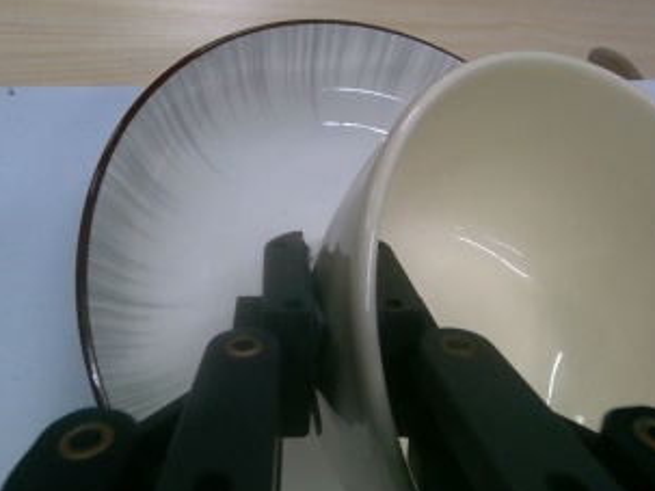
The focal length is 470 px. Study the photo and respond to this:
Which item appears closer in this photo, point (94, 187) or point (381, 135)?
point (94, 187)

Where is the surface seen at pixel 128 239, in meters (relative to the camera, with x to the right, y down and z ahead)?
(-0.051, -0.002, 0.116)

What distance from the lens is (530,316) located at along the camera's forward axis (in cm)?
13.9

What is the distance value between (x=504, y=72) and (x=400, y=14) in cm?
18.4

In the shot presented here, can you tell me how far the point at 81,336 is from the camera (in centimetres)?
9.3

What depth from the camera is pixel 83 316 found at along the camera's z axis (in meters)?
0.095

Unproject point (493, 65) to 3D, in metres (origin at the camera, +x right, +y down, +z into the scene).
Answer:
(0.034, -0.037, 0.100)

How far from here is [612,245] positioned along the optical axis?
12.6cm

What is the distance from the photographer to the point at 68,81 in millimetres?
173

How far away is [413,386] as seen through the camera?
6.6 cm

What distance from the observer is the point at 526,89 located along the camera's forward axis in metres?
0.106

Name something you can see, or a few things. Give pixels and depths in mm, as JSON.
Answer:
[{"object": "plate", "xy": [191, 189], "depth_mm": 138}]

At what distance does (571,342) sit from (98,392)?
0.393ft

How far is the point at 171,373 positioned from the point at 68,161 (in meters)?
0.074

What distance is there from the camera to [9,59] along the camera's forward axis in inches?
6.54

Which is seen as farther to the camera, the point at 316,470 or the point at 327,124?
the point at 327,124

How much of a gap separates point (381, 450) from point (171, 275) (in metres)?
0.082

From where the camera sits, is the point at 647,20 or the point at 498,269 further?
the point at 647,20
